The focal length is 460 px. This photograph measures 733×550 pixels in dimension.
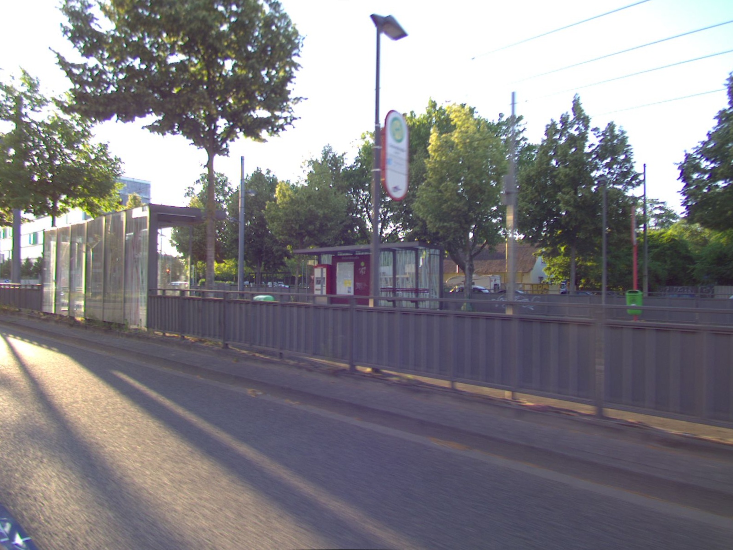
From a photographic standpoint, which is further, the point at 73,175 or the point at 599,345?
the point at 73,175

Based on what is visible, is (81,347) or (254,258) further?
(254,258)

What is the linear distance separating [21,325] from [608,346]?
602 inches

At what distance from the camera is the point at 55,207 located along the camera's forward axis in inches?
595

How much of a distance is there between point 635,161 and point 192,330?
24734mm

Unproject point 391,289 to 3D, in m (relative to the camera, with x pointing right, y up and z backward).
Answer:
(1.09, -0.65, -20.56)

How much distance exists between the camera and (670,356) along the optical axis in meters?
3.71

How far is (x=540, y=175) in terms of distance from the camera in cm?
2574

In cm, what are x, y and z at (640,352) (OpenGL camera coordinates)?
(224, -62, -387)

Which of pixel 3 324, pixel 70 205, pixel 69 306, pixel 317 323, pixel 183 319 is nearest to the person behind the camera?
pixel 317 323

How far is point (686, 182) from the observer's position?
22.1m

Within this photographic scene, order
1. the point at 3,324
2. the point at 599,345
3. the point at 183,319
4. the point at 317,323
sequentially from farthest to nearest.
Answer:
the point at 3,324
the point at 183,319
the point at 317,323
the point at 599,345

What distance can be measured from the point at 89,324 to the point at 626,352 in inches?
474

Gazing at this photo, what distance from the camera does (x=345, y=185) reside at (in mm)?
41158

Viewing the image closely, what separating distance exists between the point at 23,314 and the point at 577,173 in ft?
83.5

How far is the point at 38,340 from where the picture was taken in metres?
10.9

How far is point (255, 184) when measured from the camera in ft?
148

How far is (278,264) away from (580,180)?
27.3 meters

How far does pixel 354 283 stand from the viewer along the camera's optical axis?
21688 mm

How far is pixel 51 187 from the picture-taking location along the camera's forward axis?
14371mm

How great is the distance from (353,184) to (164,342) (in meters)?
34.4

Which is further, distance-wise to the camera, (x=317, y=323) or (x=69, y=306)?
(x=69, y=306)

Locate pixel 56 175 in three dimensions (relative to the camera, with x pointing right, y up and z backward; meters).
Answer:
(-10.98, 3.42, -15.69)
